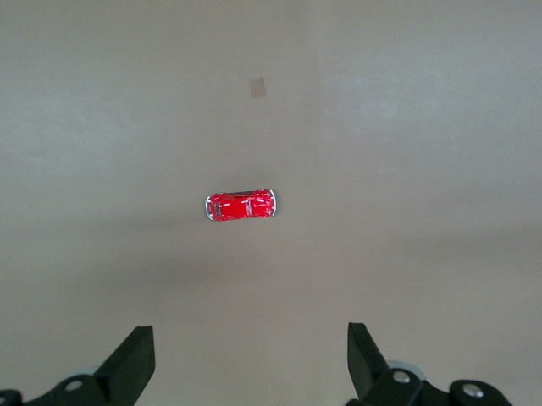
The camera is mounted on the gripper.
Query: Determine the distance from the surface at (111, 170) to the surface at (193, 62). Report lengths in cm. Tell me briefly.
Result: About 22.7 centimetres.
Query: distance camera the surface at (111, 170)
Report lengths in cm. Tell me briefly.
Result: It's roughly 55.4 centimetres from the lens.
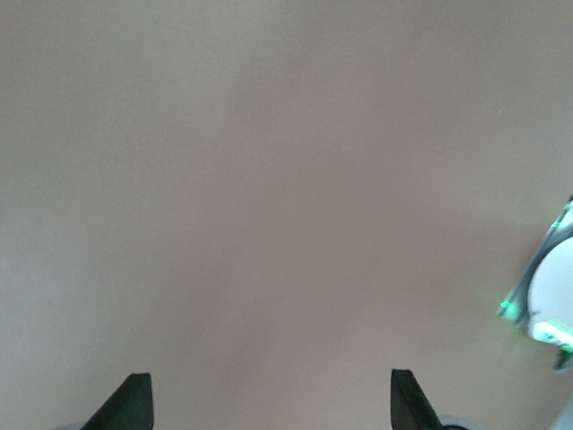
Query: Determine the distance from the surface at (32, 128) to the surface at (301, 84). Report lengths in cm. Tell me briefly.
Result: About 24.2 centimetres.
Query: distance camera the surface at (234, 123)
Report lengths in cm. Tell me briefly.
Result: It's roughly 39.2 centimetres from the lens.
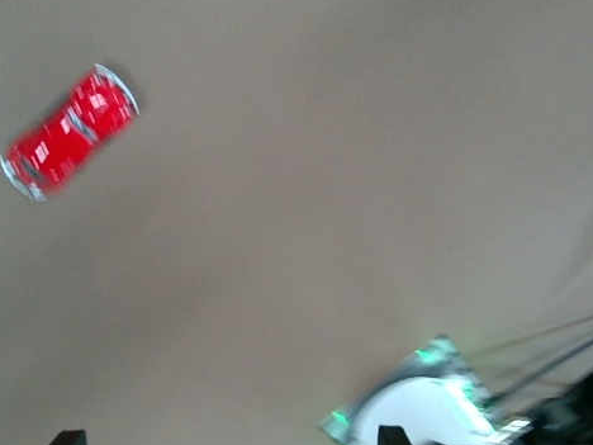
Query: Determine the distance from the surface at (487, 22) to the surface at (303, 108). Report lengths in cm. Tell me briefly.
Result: About 19.0 centimetres.
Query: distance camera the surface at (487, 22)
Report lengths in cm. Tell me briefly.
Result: It's roughly 47.2 centimetres from the lens.
